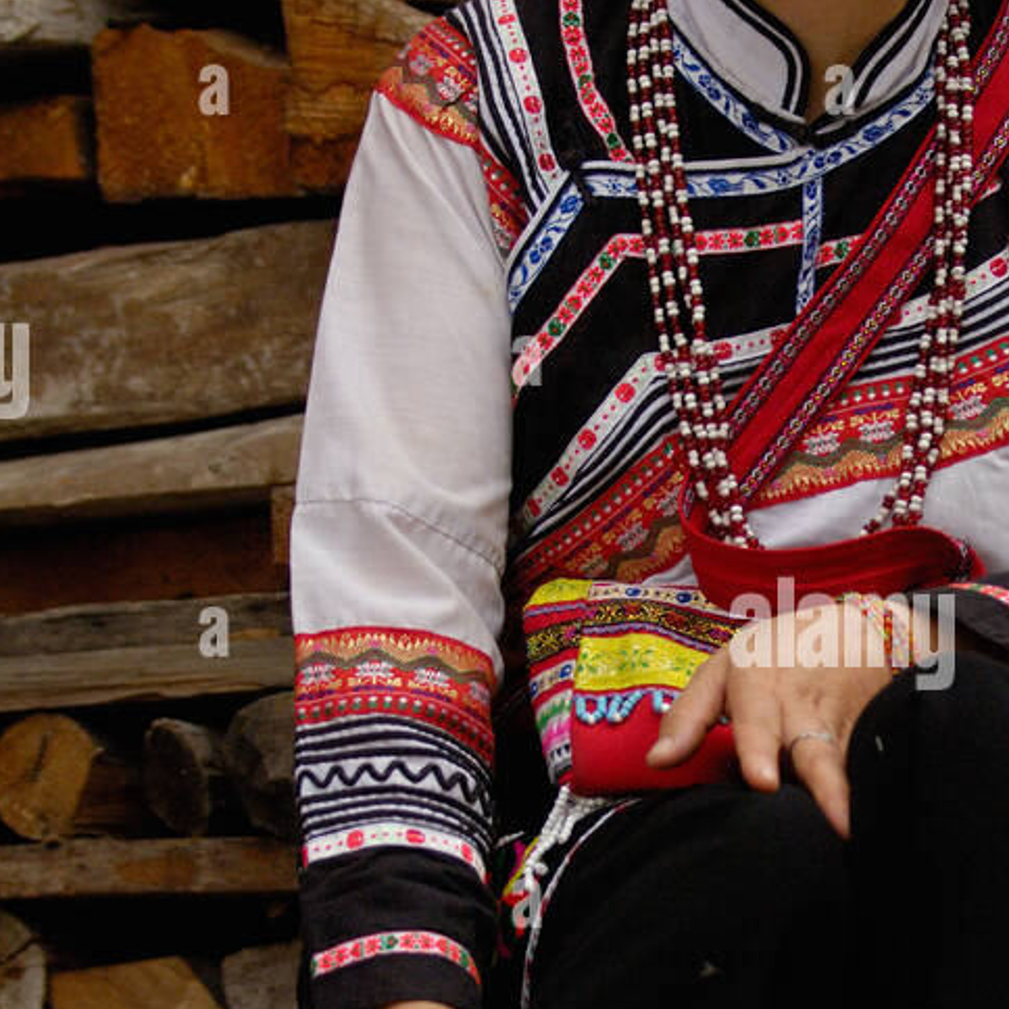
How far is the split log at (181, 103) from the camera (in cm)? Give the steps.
Opposite edges: (94, 113), (286, 113)
Real span ~ 22.2 cm
Span in the image = 286 - 94 = 192 px
Focal length ~ 2810 px
Distance = focal length * real span / span in the image = 2810 * 22.2 / 192 = 324.9 cm
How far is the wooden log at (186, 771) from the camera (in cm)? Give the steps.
Opposite edges: (183, 720), (183, 838)
Real span ~ 13.7 cm
Span in the image = 838 - 720 = 118 px
Distance = focal length * real span / span in the image = 2810 * 13.7 / 118 = 326.2 cm
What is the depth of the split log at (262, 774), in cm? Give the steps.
Opposite edges: (281, 691), (282, 842)
Real span ~ 17.0 cm
Span in the image = sqrt((282 - 281)**2 + (842 - 691)**2) = 151 px
Distance = focal length * real span / span in the image = 2810 * 17.0 / 151 = 316.4 cm
